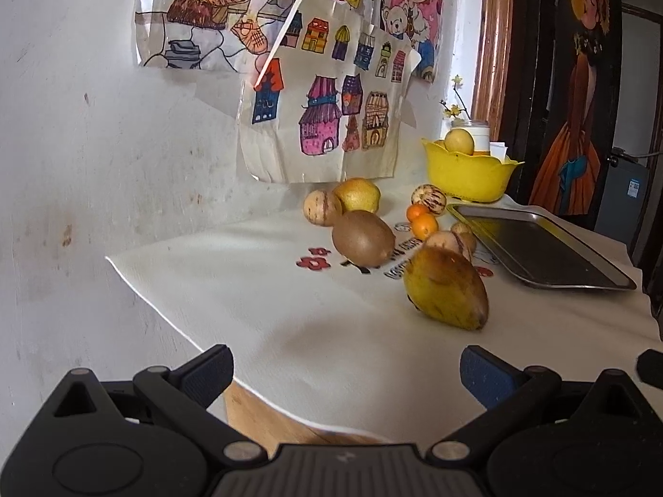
Input: Someone sharing the camera's viewpoint is told to glance toward the yellow bowl at [475, 179]. With 12 o'clock straight ahead, should they glance nearer 9 o'clock or 3 o'clock?
A: 3 o'clock
B: 9 o'clock
Output: A
Input: Which side of the frame should the arm head for if it wants to avoid the yellow bowl at [475, 179]: right or left?
A: left
B: right
Output: A
